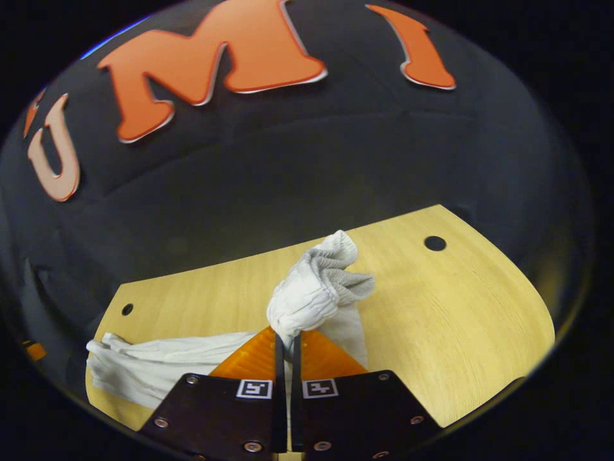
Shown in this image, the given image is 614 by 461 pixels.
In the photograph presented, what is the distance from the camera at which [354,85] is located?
265 mm

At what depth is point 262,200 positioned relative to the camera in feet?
1.166

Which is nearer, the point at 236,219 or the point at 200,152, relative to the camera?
the point at 200,152

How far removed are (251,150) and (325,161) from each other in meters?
0.127

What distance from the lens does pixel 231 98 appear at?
0.245 metres

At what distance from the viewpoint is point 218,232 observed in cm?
37.2

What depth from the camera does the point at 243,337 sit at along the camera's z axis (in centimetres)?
20.3

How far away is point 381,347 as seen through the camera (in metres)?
0.188

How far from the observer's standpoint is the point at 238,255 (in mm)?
406

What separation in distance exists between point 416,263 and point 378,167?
0.689 ft

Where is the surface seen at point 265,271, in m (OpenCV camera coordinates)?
(-0.073, 0.084, 0.353)

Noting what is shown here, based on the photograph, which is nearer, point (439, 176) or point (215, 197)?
point (215, 197)

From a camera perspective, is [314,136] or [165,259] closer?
[314,136]

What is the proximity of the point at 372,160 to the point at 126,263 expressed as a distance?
63.0 cm

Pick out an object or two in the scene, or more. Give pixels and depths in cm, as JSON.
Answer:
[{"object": "table", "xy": [449, 308], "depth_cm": 20.4}]

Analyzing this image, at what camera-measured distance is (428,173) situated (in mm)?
392

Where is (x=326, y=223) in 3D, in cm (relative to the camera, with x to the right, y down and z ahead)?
(3.9, -1.7, 40.6)

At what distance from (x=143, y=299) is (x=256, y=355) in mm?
423
